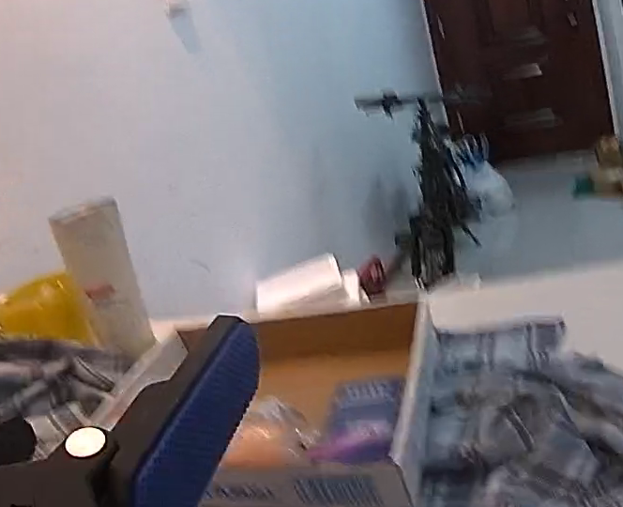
* **the point at (40,284) distance from viewpoint:** 28.4 inches
* **camera depth of the point at (272,405):** 14.0 inches
* **farther of the point at (498,70) and the point at (212,260):** The point at (498,70)
* **the point at (159,70) or the point at (517,491) nearer camera:** The point at (517,491)
* **viewer distance to the point at (540,466):** 10.8 inches
